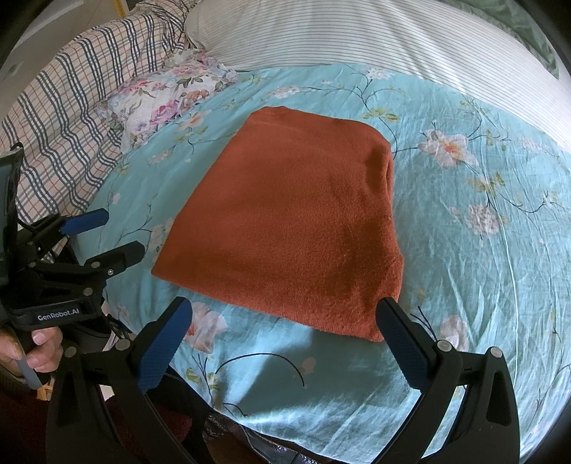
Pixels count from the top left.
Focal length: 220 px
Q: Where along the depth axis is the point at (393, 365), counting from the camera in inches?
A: Depth: 5.1 in.
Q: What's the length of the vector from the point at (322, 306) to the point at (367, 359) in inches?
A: It's about 2.2 in.
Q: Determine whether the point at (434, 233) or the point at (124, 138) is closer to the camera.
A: The point at (434, 233) sits closer.
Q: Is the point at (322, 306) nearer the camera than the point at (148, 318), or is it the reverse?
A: It's the point at (322, 306).
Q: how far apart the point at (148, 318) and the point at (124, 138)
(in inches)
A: My estimate is 22.3 in.
